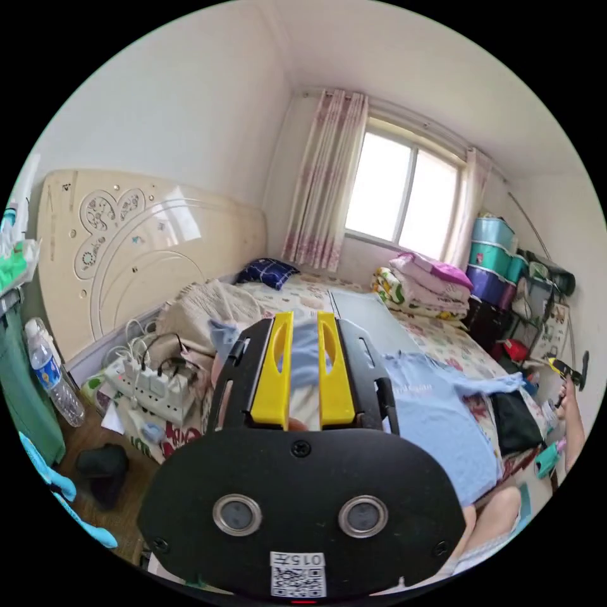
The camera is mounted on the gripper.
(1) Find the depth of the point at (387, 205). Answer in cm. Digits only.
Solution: 185.5
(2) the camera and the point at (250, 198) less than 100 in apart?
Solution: Yes
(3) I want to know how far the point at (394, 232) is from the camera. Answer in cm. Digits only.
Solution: 196.7
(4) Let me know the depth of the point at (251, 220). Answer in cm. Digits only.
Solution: 156.1
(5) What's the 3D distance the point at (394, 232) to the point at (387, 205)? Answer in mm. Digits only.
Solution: 358
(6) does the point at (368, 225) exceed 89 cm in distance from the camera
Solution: Yes
